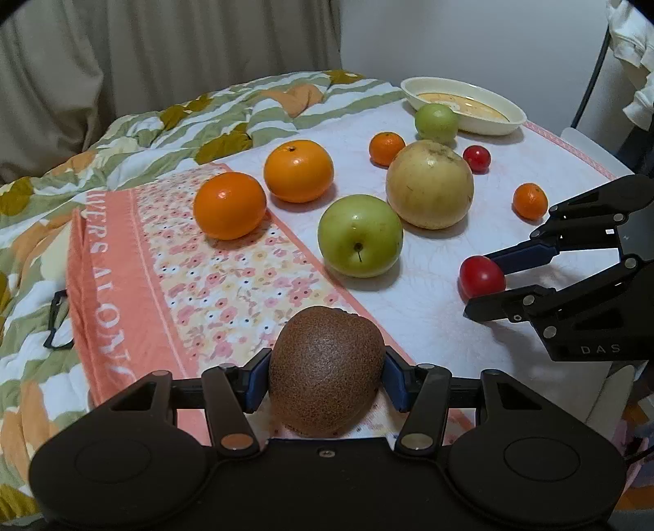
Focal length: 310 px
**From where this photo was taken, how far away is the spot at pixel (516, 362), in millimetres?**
161

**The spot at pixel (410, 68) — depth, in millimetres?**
981

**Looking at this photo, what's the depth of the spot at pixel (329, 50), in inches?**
47.1

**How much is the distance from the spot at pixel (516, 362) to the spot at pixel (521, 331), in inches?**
1.0

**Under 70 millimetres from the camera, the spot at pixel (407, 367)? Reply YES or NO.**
NO

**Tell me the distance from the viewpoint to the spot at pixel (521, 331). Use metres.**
0.174

